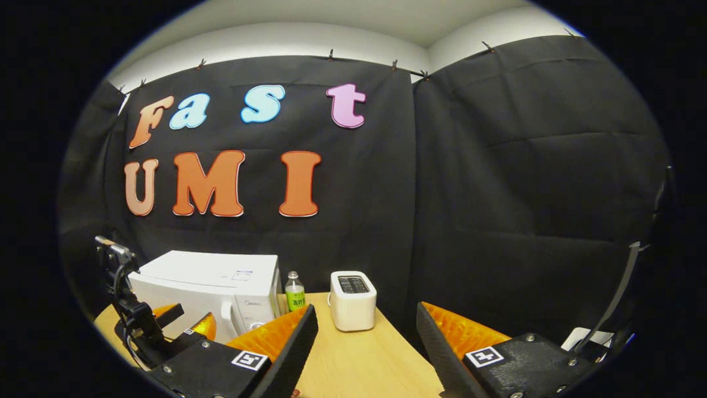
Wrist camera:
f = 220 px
From the viewpoint of this photo, the microwave at column 212, row 287 is 0.363 meters away.
distance from the microwave at column 212, row 287 to the small green-labelled bottle at column 295, row 292 is roughly 0.281 meters
The spot at column 244, row 322 lies at a distance from the spot at column 444, row 243 of about 0.860 meters.
Taking depth into account, the spot at column 337, row 278 and the spot at column 269, row 331 are 0.603 meters apart.
The segment joining the spot at column 229, row 205 and the spot at column 235, row 106 has a length of 0.527 meters.
Comparing the small green-labelled bottle at column 295, row 292 with the spot at column 229, row 205, the nearer to the camera is the small green-labelled bottle at column 295, row 292.
